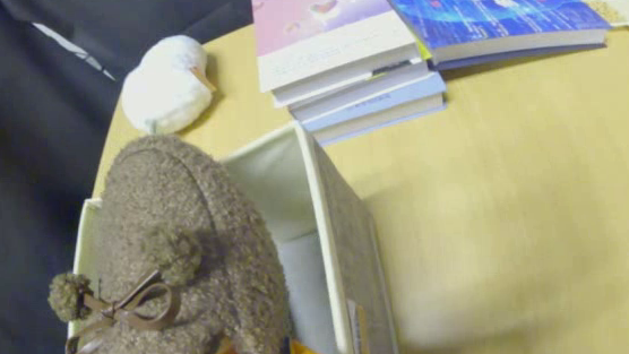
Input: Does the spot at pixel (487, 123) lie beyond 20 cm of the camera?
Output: yep
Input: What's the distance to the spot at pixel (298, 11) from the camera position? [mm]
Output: 388 mm or so.
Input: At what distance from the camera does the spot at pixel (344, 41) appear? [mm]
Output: I'd say 333 mm.
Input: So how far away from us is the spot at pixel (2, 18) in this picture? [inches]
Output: 18.5 in, roughly.
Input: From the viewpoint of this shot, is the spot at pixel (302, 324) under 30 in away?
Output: yep
